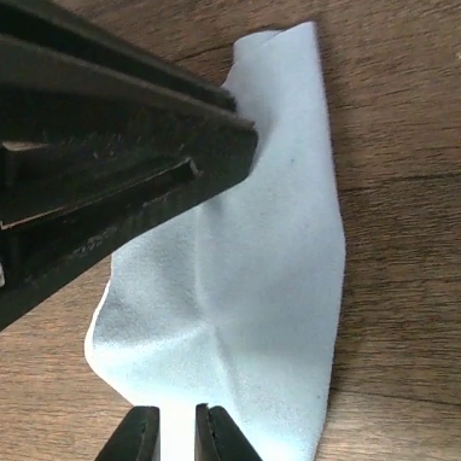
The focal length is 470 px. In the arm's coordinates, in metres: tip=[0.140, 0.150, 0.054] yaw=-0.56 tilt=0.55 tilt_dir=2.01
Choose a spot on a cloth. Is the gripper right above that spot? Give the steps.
Cloth: at (217, 311)
Going straight down, the gripper lands at: (238, 373)
Gap right in the image ~ -0.006 m
Gap up in the image ~ 0.016 m
Image right, in the arm's axes = (cos(yaw), sin(yaw)) = (cos(-0.56), sin(-0.56)) = (0.847, -0.531)
Image up, in the arm's axes = (-sin(yaw), cos(yaw)) = (0.531, 0.847)
Move = gap right * image right + gap up * image up = -0.006 * (0.847, -0.531) + 0.016 * (0.531, 0.847) = (0.003, 0.017) m
Target = tip + move = (0.140, 0.150) + (0.003, 0.017) = (0.143, 0.167) m
Distance to move = sqrt(0.003**2 + 0.017**2) = 0.017 m
Lined up (within 0.02 m)? 0.017 < 0.02, so yes
